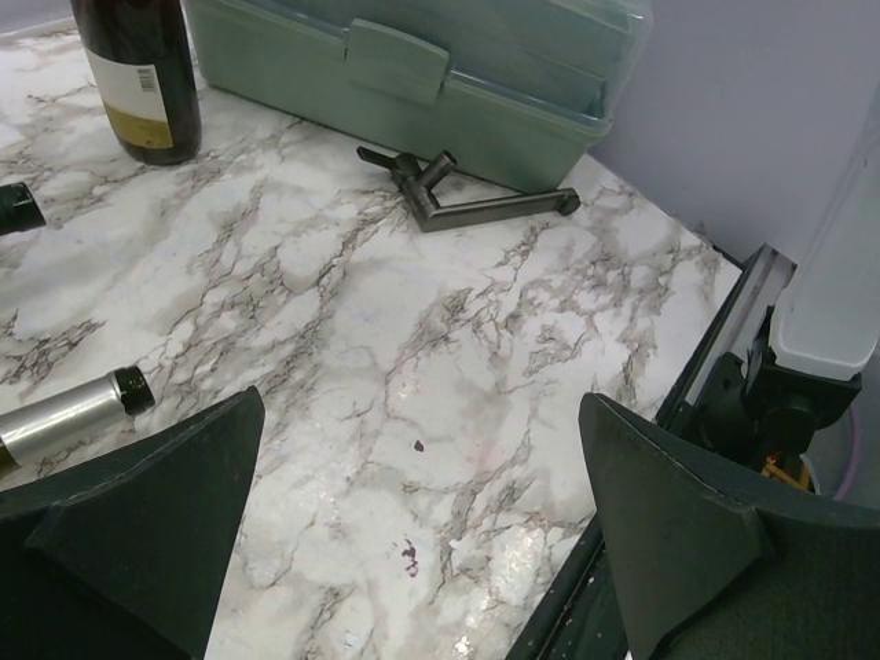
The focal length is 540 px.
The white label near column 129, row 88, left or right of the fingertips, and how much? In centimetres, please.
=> left 24
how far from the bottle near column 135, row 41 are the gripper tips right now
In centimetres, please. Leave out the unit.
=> 41
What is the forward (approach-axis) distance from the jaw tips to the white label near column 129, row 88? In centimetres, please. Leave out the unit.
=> 34
